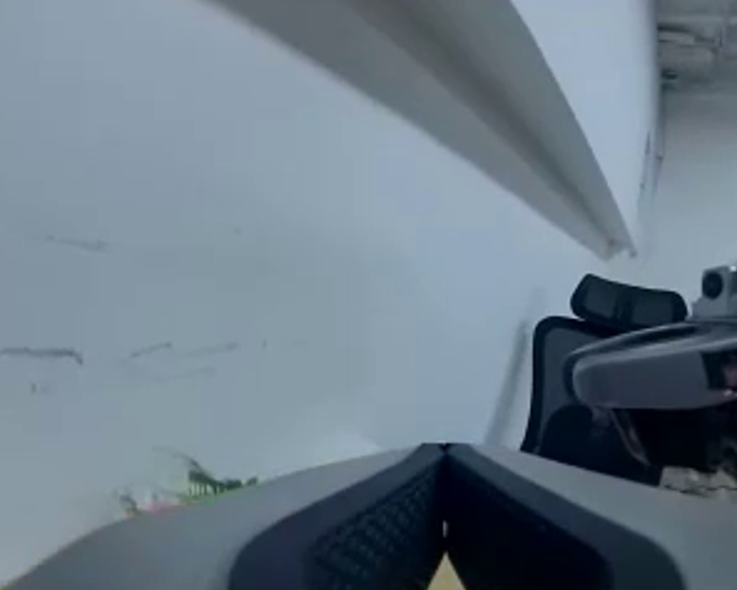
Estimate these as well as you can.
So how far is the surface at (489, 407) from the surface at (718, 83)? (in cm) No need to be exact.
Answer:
329
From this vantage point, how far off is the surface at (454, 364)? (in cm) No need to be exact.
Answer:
83
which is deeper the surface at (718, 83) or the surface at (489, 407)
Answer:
surface at (718, 83)
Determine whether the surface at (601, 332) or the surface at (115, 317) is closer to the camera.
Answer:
surface at (115, 317)
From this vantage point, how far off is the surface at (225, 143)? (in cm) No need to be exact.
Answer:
38
